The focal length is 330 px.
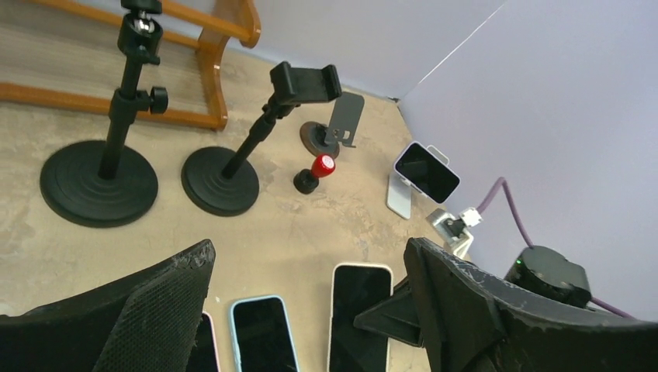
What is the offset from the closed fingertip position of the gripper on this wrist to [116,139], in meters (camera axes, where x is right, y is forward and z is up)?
(-0.207, 0.177, 0.074)

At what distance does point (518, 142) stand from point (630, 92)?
0.701 ft

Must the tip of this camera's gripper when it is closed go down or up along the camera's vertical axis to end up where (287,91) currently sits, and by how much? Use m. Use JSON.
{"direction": "up", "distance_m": 0.115}

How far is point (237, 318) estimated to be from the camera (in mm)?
391

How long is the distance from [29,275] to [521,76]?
37.01 inches

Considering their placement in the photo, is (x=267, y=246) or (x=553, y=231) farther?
(x=553, y=231)

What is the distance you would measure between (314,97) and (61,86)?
13.01 inches

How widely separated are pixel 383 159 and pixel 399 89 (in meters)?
0.321

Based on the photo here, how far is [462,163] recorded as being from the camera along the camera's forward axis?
89.1 cm

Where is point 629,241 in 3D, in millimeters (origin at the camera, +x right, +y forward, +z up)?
(562, 627, -99)

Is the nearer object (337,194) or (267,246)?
(267,246)

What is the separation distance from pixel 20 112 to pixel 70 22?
6.94 inches

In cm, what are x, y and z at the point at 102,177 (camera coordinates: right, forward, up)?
(-25.8, 36.8, 1.3)

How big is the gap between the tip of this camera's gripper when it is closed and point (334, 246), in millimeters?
416

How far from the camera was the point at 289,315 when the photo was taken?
17.51 inches

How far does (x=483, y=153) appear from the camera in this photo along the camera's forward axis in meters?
0.849

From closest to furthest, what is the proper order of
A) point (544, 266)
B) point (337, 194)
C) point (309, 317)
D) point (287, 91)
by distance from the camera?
point (287, 91) → point (544, 266) → point (309, 317) → point (337, 194)

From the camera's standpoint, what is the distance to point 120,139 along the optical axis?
0.328 m

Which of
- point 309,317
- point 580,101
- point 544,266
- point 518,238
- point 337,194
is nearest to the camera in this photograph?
point 544,266

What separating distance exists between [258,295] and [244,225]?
3.97 inches

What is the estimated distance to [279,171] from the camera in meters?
0.567

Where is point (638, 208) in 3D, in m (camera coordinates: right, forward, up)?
(0.572, 0.620, -0.035)

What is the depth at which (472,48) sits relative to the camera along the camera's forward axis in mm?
881

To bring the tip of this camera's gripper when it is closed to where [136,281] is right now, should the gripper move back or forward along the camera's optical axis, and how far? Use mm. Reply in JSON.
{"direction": "back", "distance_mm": 54}

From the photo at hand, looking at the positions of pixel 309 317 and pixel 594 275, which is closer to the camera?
pixel 309 317

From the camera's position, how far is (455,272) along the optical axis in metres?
0.105

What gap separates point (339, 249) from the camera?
56.0cm
